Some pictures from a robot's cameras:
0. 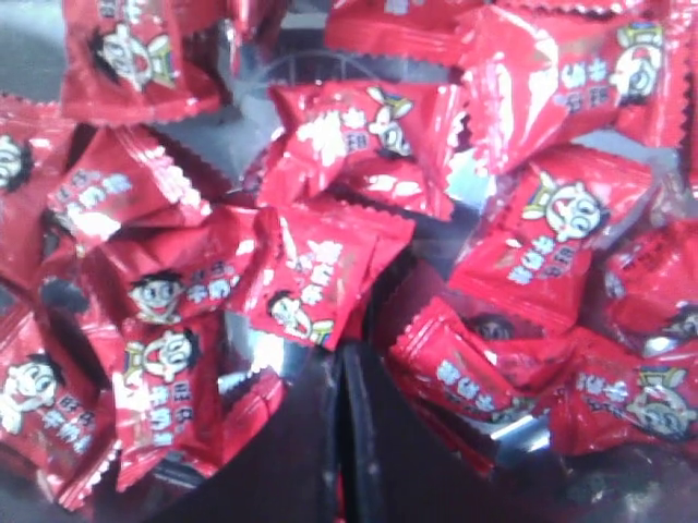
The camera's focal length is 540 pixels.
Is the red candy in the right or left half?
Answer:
right
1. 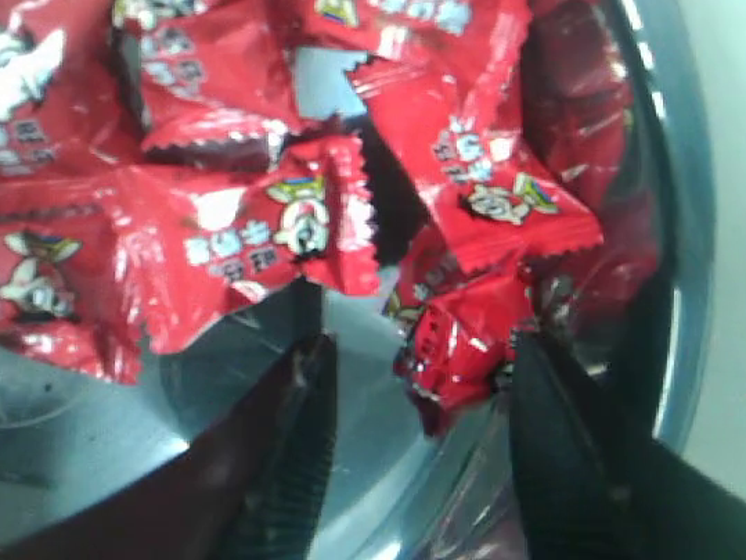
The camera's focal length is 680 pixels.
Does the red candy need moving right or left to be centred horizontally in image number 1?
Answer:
right
